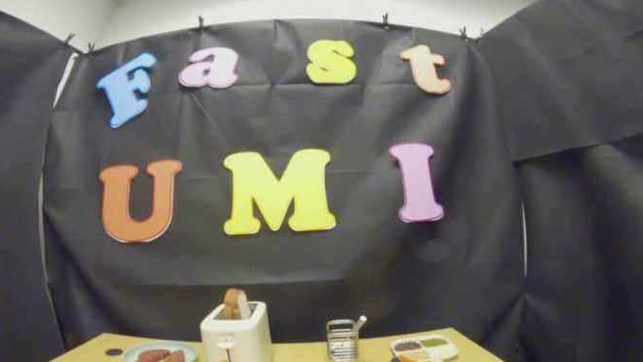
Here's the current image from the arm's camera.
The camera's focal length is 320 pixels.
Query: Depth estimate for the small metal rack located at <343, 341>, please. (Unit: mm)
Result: 641 mm
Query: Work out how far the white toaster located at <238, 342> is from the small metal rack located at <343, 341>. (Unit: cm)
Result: 25.7 cm
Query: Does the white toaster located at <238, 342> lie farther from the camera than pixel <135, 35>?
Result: Nope
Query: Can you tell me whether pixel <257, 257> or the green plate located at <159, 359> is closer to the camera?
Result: The green plate located at <159, 359>
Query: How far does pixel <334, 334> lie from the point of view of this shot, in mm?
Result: 652 mm
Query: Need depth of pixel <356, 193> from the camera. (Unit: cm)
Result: 99.9 cm
